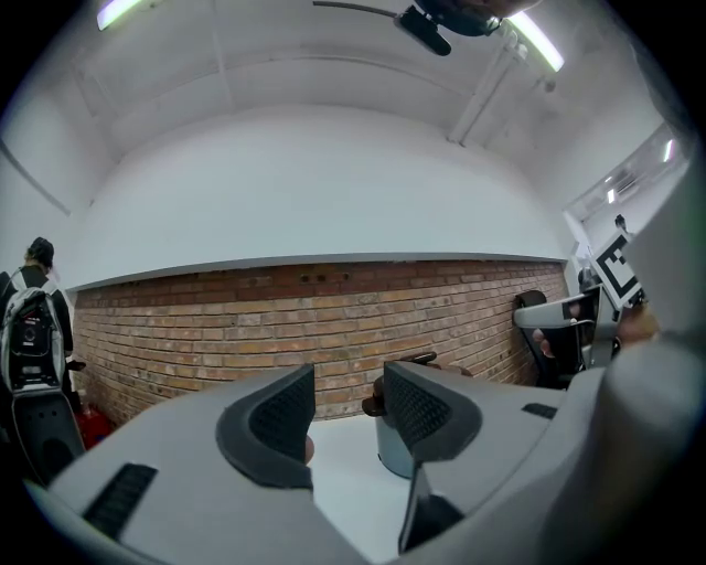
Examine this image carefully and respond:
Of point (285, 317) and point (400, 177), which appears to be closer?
point (285, 317)

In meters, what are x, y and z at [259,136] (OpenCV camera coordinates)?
(-0.637, -1.031, 0.865)

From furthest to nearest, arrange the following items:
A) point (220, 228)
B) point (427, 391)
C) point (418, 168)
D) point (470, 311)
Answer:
point (418, 168)
point (470, 311)
point (220, 228)
point (427, 391)

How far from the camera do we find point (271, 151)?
816 mm

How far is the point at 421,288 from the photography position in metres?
0.837

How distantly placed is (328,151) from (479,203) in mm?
1118

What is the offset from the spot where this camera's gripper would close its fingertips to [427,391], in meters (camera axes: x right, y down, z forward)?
(0.028, -0.003, -0.045)

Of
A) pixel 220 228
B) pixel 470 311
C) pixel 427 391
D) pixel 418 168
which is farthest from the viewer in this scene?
pixel 418 168

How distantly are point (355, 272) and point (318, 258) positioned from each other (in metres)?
0.206

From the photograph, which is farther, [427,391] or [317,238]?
[317,238]

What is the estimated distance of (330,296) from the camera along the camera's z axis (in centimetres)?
75.0

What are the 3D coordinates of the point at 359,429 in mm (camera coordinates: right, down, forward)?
(32, 530, 480)

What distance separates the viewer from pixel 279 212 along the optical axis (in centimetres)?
68.3

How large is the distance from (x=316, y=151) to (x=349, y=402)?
53.01 inches

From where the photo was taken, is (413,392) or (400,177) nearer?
(413,392)

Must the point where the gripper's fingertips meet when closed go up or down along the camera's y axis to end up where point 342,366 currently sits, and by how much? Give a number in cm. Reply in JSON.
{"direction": "down", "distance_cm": 30.6}

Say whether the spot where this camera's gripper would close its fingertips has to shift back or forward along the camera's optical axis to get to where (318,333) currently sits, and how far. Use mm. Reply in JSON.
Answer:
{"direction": "forward", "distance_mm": 579}

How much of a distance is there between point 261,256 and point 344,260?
1.151 ft

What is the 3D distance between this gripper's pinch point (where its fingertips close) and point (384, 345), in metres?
0.665

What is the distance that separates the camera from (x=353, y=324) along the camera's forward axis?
0.725 metres

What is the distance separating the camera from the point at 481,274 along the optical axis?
94.6 centimetres

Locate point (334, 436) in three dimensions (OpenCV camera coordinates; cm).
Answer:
(-5.2, 52.9, 44.8)

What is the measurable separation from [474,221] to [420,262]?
0.501 m

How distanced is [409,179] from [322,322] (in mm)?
968

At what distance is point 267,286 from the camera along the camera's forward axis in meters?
0.720

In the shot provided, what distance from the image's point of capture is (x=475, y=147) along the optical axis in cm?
142.5

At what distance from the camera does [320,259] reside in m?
0.700
